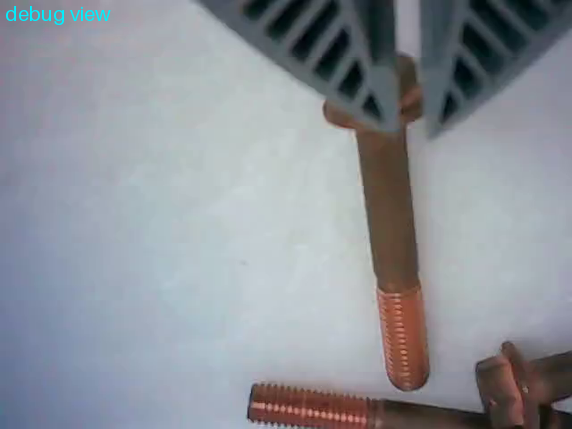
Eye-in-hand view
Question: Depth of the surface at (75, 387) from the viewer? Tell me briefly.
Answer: The surface at (75, 387) sits about 6.1 in away.

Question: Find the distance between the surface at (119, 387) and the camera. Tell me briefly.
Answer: Around 6.1 in.

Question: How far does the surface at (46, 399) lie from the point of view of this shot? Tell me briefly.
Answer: Close to 6.1 in.

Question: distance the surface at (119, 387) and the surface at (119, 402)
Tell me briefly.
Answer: About 0.2 in.

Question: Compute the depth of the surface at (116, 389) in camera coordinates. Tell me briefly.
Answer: Roughly 6.1 in from the viewpoint.

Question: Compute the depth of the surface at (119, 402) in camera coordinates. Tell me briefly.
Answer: 6.0 in, roughly.

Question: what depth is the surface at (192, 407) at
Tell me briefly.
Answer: Depth: 5.9 in.

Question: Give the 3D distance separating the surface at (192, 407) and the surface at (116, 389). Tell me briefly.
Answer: Just about 1.2 in.

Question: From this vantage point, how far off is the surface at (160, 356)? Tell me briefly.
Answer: About 6.2 in from the camera.

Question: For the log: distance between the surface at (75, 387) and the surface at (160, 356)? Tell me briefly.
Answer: roughly 1.3 in

